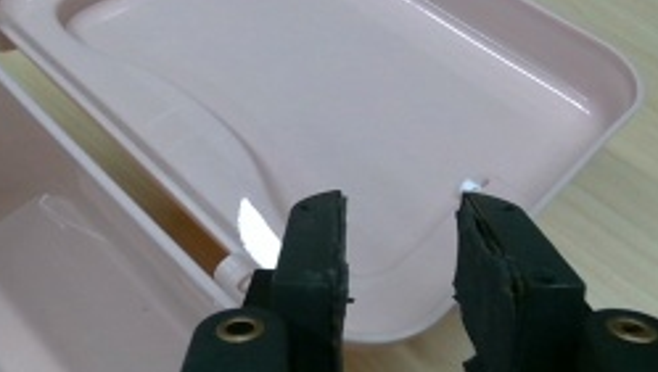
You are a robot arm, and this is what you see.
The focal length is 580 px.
the surface at 476,6 or the surface at 199,212 farther away = The surface at 476,6
depth of the surface at 1,156 = 27.2 cm
distant one of the surface at 635,19, the surface at 532,135 = The surface at 635,19
the surface at 14,265 z distance from camera = 28.6 cm
the surface at 199,212 → the surface at 558,85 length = 14.9 cm
viewer distance to the surface at 558,85 = 22.5 cm
